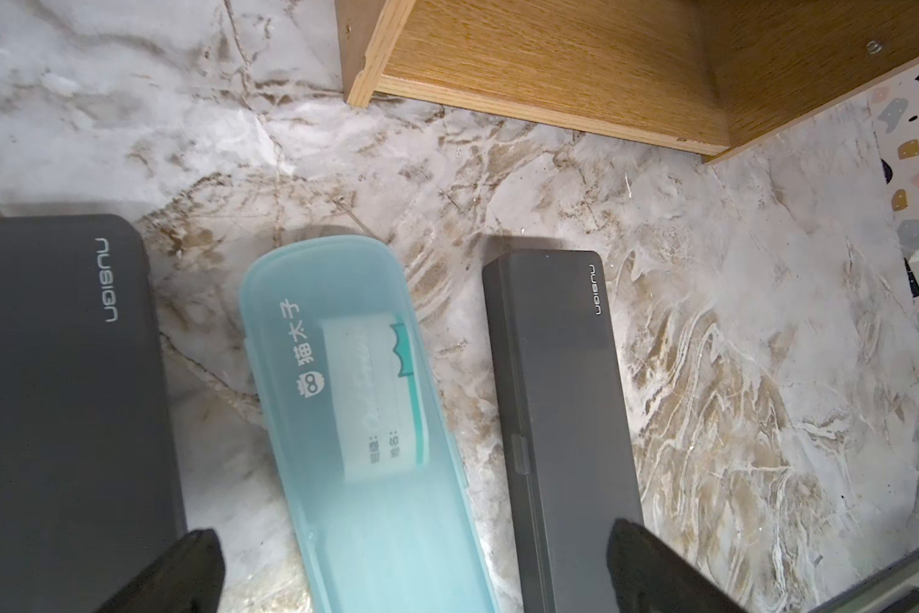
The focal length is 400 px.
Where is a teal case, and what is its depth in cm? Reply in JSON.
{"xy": [372, 475], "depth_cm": 16.7}
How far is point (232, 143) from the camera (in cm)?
18.3
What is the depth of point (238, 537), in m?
0.160
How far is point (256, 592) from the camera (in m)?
0.160
